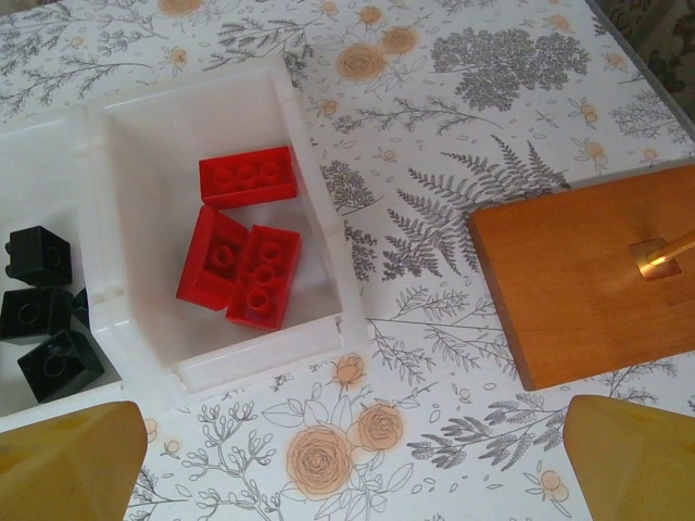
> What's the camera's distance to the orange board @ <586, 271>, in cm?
27.1 cm
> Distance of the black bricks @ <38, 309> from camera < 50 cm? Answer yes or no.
yes
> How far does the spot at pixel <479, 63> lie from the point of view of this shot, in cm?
35.4 cm
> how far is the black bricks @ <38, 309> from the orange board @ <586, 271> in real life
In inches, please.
13.7 in
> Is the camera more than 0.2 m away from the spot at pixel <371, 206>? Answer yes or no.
yes
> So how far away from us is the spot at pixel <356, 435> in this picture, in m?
0.257 m
